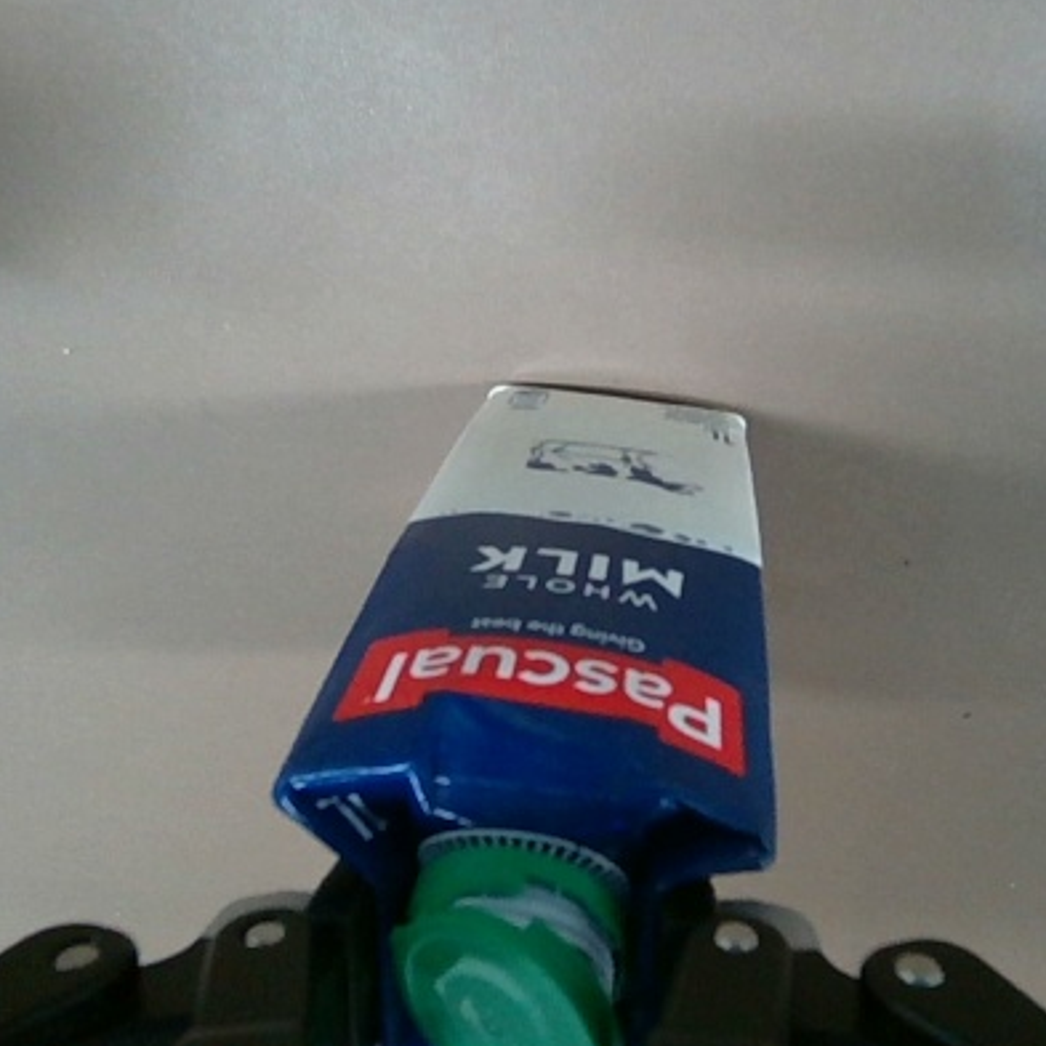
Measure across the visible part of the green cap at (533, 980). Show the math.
True size ≈ 2.6 cm
Opposite edges: (402, 987), (610, 977)
Size in the image = √((610 - 402)² + (987 - 977)²) = 208 px
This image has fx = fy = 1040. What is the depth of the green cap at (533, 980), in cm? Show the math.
Depth = focal length · true size / size in the image = 1040 · 2.6 / 208 = 13.0 cm
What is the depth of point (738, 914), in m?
0.12
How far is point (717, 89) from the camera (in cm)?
27.5
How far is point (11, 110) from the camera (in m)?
0.29
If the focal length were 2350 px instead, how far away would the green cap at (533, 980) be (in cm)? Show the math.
Depth = focal length · true size / size in the image = 2350 · 2.6 / 208 = 29.4 cm
